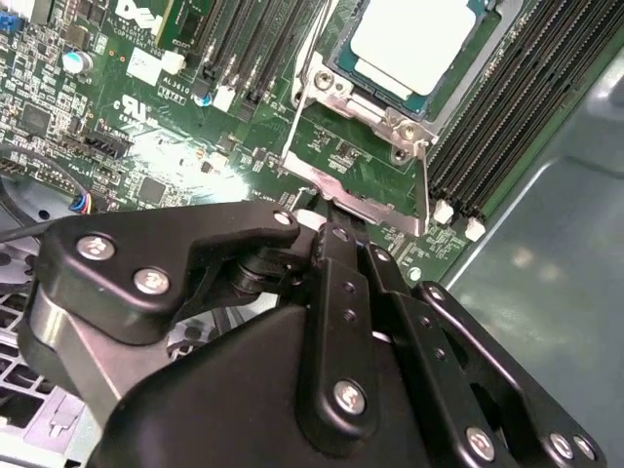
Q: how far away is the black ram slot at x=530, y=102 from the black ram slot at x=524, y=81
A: 11 mm
